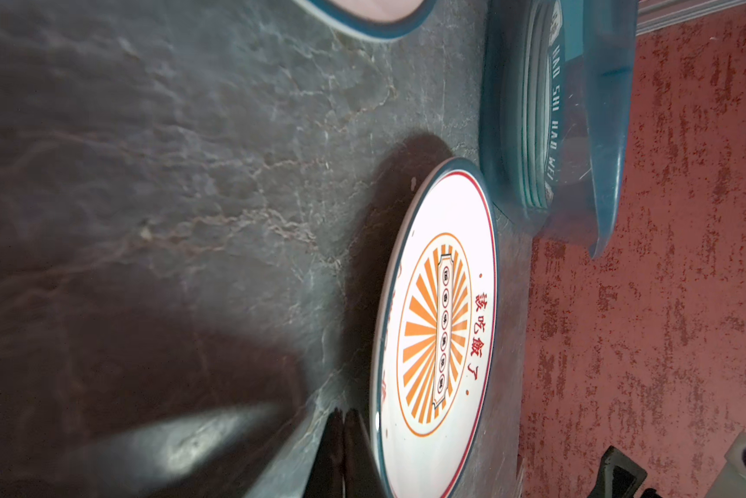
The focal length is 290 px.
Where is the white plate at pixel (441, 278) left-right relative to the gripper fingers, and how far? right 5.5 centimeters
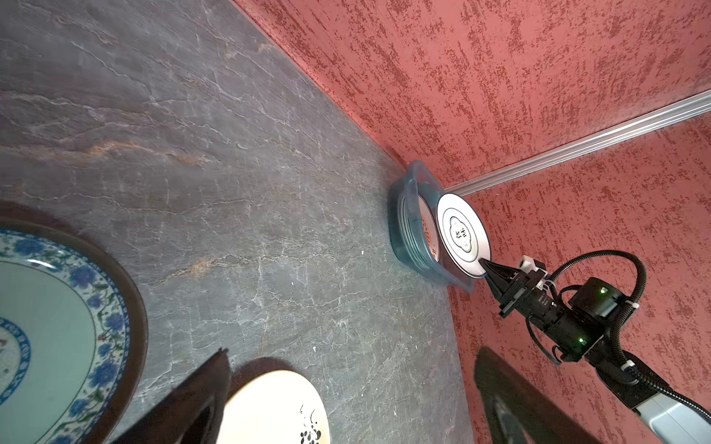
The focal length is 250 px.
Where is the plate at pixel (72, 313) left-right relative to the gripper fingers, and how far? left 18.0 centimeters
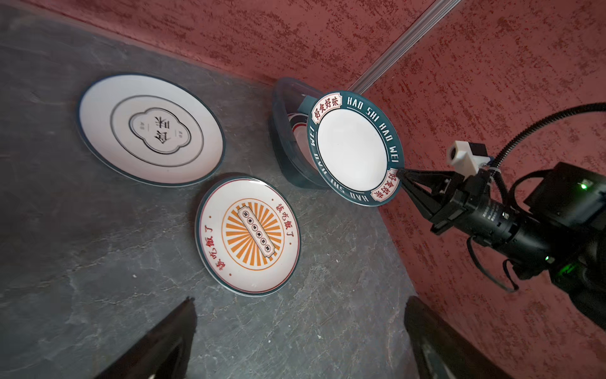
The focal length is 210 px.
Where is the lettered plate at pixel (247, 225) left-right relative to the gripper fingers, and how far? left 8.4 centimeters
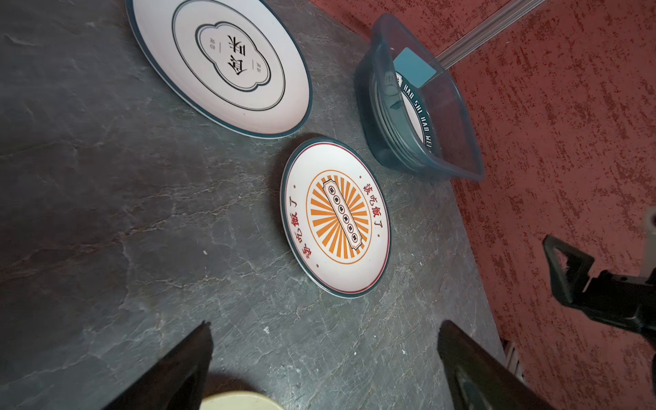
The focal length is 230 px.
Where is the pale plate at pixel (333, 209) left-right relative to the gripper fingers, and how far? right 1.3 centimeters
